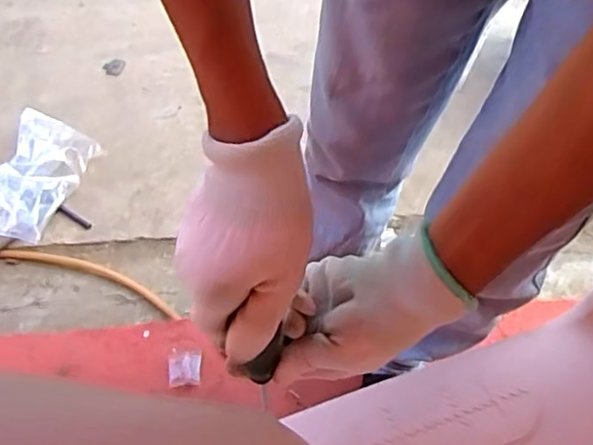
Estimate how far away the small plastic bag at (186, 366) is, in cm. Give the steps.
Edge pixels: (184, 349), (184, 387)
Physical size ≈ 6.3 cm
Size in pixels = 387 - 349 = 38 px
Focal length ≈ 600 px
Depth = focal length × physical size / size in pixels = 600 × 6.3 / 38 = 99.5 cm
